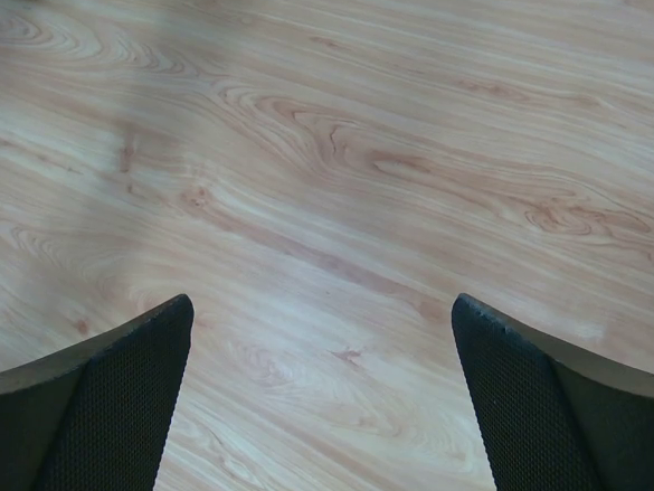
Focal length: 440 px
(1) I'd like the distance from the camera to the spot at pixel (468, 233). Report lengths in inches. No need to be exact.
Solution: ~13 inches
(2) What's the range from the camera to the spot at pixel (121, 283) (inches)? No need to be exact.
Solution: ~16 inches
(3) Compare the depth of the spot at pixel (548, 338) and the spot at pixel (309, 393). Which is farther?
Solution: the spot at pixel (309, 393)
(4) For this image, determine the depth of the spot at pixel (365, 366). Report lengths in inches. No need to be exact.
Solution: ~13 inches
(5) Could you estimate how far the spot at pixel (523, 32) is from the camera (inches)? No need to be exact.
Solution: ~13 inches
